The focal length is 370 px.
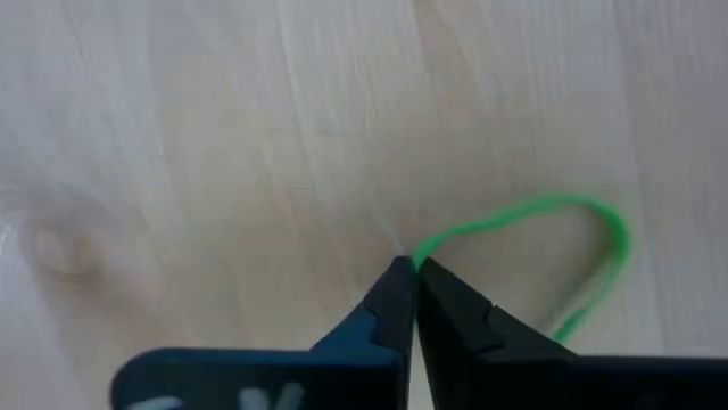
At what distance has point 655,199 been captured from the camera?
92mm

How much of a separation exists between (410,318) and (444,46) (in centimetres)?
6.4

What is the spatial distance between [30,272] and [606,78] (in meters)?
0.17

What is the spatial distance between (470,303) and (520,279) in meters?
0.03

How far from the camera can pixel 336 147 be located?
96 mm

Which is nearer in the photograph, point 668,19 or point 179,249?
point 668,19

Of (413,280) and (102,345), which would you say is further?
(102,345)

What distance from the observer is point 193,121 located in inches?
3.87

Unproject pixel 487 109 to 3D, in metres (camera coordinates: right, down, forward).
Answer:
(0.030, -0.025, 0.091)

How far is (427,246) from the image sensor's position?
99 millimetres

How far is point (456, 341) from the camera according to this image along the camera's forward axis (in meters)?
0.07

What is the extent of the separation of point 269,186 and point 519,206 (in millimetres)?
66

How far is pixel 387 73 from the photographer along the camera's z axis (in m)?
0.09

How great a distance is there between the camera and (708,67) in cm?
8.5

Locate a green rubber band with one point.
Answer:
(575, 228)

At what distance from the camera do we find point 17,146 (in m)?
0.10

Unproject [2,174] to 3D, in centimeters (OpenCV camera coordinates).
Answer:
(-10.6, -1.0, 10.6)
